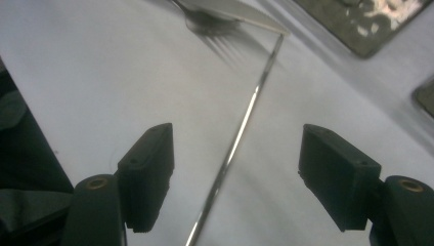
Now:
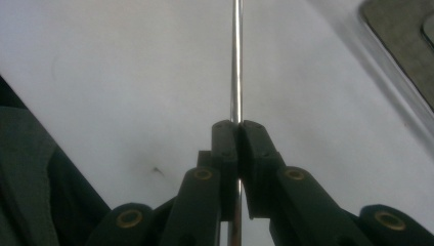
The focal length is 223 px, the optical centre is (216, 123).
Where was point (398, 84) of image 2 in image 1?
out of view
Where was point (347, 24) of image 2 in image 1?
[403, 111]
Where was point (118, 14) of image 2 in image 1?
[175, 108]
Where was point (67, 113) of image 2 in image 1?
hidden
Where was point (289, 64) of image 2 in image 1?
hidden
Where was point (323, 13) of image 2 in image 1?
[376, 102]
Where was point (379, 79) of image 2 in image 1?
out of view
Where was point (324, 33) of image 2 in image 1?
[381, 120]
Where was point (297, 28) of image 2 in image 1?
[351, 116]
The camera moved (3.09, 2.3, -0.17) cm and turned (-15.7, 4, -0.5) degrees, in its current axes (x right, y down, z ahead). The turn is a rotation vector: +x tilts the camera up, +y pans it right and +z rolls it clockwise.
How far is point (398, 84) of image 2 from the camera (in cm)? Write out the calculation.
Same point in image 1: out of view, so can't triangulate
Estimated depth ≈ 17.9 cm
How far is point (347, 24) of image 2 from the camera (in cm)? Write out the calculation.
Same point in image 1: (403, 111)
Lens distortion: small
Corrected for the turn = (403, 111) rotated by (15.7, -4, 0.5) degrees = (387, 51)
Parallax in x = 387 − 347 = 40 px
Pixels from centre = 387 − 216 = 171 px
Depth = (focal length × move right − pixels from centre × move ahead) / parallax = (223 × 3.09 − 171 × (-0.17)) / 40 = (689.07 − (-29.07)) / 40 = 718.14 / 40 = 18.0 cm
